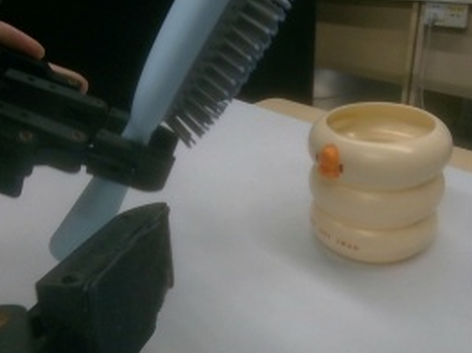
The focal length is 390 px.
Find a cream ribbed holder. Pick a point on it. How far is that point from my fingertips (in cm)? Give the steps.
Where the fingertips would meet: at (319, 219), depth ~ 11.2 cm
Cream ribbed holder: at (379, 144), depth ~ 25.1 cm
Ahead = object depth - fingertip depth = 25.1 - 11.2 = 13.9 cm
Right of the fingertips ~ 5.0 cm
Down from the fingertips ~ -4.1 cm
Total distance = sqrt(ahead**2 + right**2 + down**2) = sqrt(13.9**2 + 5.0**2 + (-4.1)**2) = 15.3 cm
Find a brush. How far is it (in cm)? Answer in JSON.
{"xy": [218, 29], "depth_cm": 16.5}
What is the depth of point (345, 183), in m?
0.269
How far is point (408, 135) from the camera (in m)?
0.313
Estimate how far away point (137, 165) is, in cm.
19.9
